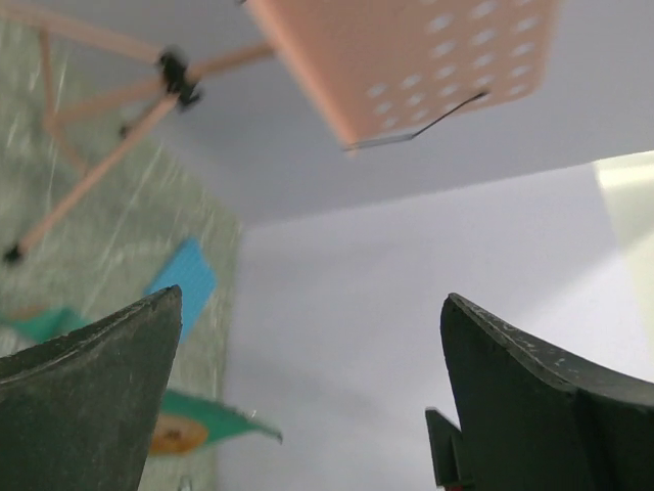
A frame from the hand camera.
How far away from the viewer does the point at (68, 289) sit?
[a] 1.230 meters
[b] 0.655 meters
b
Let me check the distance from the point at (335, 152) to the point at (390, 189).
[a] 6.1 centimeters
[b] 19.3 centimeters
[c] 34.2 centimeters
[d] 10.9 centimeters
b
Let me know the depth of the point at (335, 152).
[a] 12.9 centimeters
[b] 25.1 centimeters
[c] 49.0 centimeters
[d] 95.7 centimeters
d
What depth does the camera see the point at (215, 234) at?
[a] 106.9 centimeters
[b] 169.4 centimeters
a
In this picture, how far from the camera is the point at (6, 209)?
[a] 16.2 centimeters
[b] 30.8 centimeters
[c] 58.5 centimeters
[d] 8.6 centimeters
c
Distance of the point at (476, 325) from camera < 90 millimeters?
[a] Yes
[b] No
b
